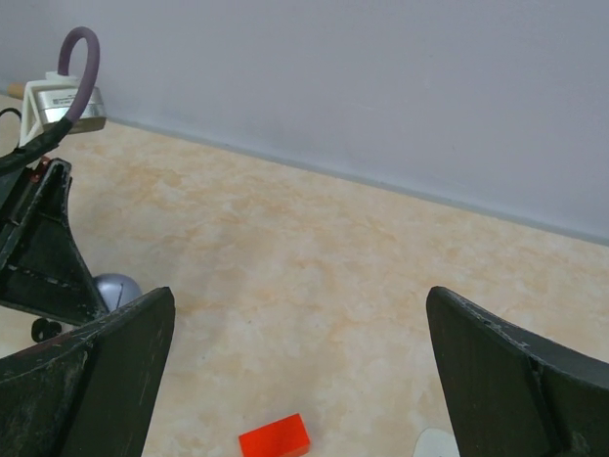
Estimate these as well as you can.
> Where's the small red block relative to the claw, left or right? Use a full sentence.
The lateral correction needed for the small red block is to the left.
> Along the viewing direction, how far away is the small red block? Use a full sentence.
From the lens, the small red block is about 31.6 centimetres away.
